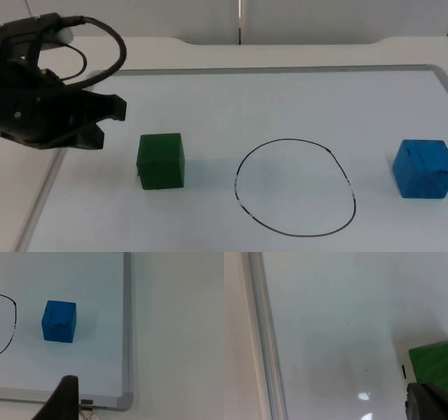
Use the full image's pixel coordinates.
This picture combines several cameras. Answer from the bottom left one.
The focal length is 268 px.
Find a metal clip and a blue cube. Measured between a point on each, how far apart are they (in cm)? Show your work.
Metal clip: at (88, 405), depth: about 38.4 cm
Blue cube: at (60, 321), depth: about 42.5 cm
Offset across the image: about 12.8 cm
Depth offset = 42.5 - 38.4 = 4.1 cm
Total distance = sqrt(offset across the image^2 + depth offset^2) = sqrt(12.8^2 + 4.1^2) = 13.4 cm
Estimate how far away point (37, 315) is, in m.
0.500
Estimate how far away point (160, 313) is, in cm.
51.0
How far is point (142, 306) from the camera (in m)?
0.522
